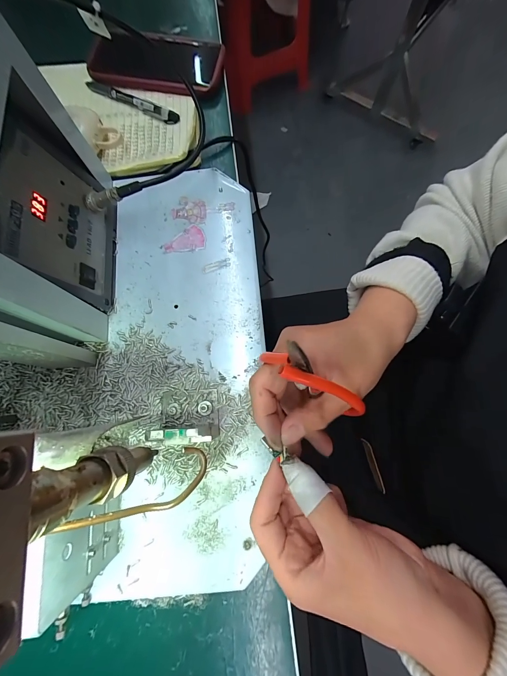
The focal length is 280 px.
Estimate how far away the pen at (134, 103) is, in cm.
34.0
